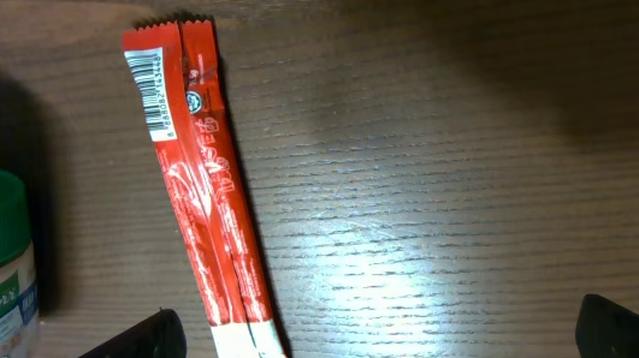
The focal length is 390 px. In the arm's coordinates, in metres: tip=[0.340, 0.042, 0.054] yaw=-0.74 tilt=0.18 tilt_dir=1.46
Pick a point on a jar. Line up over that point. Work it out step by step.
Jar: pixel (15, 320)
Spot straight below the gripper: (389, 236)
Gap right in the picture ≈ -0.152 m
Gap up in the picture ≈ -0.034 m
Picture right, in the arm's axes = (cos(yaw), sin(yaw)) = (cos(-0.74), sin(-0.74)) = (0.738, -0.674)
Picture up, in the arm's axes = (-sin(yaw), cos(yaw)) = (0.674, 0.738)
Move = gap right × picture right + gap up × picture up = -0.152 × (0.738, -0.674) + (-0.034) × (0.674, 0.738) = (-0.135, 0.077) m
Goal = tip + move = (0.340, 0.042) + (-0.135, 0.077) = (0.205, 0.119) m
Distance to move = √((-0.135)² + 0.077²) = 0.155 m
Lined up before moving (within 0.02 m)? 0.155 ≥ 0.02, so no
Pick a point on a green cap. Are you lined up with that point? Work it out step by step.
Green cap: pixel (9, 218)
Spot straight below the gripper: (389, 236)
Gap right in the picture ≈ -0.148 m
Gap up in the picture ≈ 0.009 m
Picture right, in the arm's axes = (cos(yaw), sin(yaw)) = (cos(-0.74), sin(-0.74)) = (0.738, -0.674)
Picture up, in the arm's axes = (-sin(yaw), cos(yaw)) = (0.674, 0.738)
Move = gap right × picture right + gap up × picture up = -0.148 × (0.738, -0.674) + 0.009 × (0.674, 0.738) = (-0.103, 0.106) m
Goal = tip + move = (0.340, 0.042) + (-0.103, 0.106) = (0.237, 0.148) m
Distance to move = √((-0.103)² + 0.106²) = 0.148 m
Lined up (within 0.02 m)? 0.148 ≥ 0.02, so no
